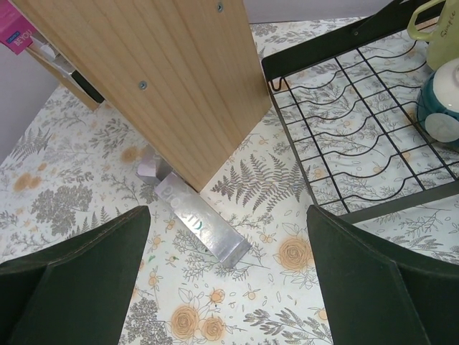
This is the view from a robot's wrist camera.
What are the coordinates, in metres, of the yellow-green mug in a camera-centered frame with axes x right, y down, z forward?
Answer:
(0.280, -0.178, 0.365)
